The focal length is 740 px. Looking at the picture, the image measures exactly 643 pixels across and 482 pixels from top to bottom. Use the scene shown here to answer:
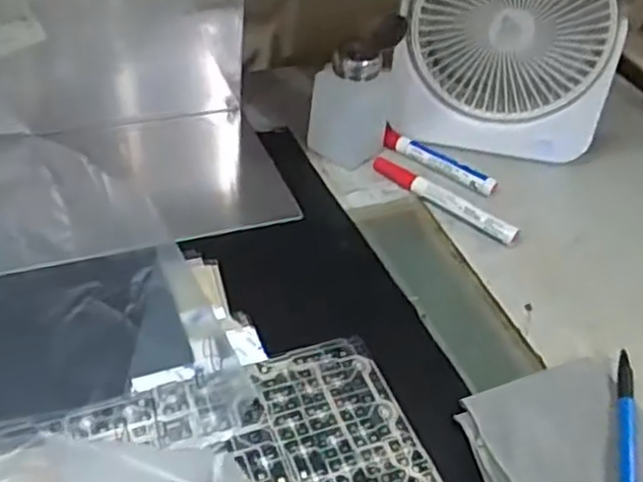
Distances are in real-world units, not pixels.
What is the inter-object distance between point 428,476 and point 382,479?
0.087 ft

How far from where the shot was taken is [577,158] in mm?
678

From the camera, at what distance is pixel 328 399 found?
463 mm

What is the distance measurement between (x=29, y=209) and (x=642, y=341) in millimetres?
468

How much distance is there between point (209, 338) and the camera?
48.2cm

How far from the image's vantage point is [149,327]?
0.494 m

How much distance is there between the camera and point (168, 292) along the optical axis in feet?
1.690

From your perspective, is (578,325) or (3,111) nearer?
(578,325)

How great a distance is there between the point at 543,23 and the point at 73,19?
388 millimetres

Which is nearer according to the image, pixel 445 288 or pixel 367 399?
pixel 367 399

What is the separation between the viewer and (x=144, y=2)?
2.003ft

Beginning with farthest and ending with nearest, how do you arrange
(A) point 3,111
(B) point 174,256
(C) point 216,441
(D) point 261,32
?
(D) point 261,32 → (A) point 3,111 → (B) point 174,256 → (C) point 216,441

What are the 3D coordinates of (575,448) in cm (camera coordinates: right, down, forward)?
(15.3, 12.5, 45.1)

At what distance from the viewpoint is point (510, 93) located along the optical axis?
65.8 cm

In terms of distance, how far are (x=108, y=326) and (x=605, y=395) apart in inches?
12.92

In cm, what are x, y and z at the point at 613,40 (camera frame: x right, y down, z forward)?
(24.2, -16.7, 60.6)

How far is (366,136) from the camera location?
0.673m

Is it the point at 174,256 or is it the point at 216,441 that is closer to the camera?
the point at 216,441

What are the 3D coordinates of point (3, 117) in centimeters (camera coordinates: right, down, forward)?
(-26.9, -10.5, 63.1)

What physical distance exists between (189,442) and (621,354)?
29.5 centimetres

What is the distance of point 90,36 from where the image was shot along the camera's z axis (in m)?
0.611

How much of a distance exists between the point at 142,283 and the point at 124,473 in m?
0.247

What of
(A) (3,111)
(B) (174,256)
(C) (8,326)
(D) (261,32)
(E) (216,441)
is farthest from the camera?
(D) (261,32)
